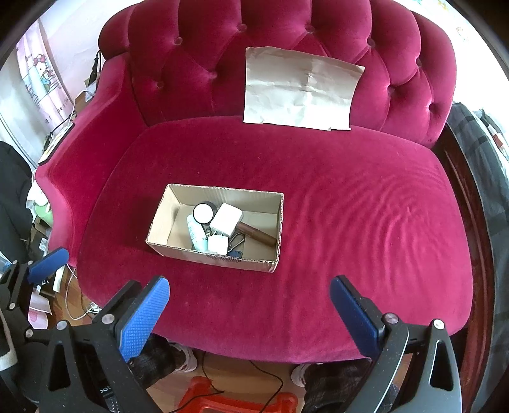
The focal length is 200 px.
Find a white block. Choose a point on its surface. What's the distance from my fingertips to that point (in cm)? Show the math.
Where the fingertips would meet: at (252, 272), depth ≈ 12.9 cm
White block: at (228, 215), depth ≈ 34.1 cm
Ahead = object depth − fingertip depth = 34.1 − 12.9 = 21.2 cm
Right of the fingertips ≈ -4.0 cm
Down from the fingertips ≈ -4.2 cm
Total distance = √(ahead² + right² + down²) = √(21.2² + (-4.0)² + (-4.2)²) = 22.0 cm
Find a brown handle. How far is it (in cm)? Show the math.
Position in the image: (248, 230)
Opposite edges: (236, 225), (276, 243)
Span in the image = √((276 − 236)² + (243 − 225)²) = 44 px
Real span ≈ 7.5 cm
Distance = focal length × real span ÷ span in the image = 200 × 7.5 ÷ 44 = 34.1 cm
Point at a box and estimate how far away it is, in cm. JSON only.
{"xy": [168, 237], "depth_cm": 35.2}
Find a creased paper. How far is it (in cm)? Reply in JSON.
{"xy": [292, 88], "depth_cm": 43.2}
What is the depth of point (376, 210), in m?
0.352
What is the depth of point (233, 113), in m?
0.530
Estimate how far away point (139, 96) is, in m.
0.480
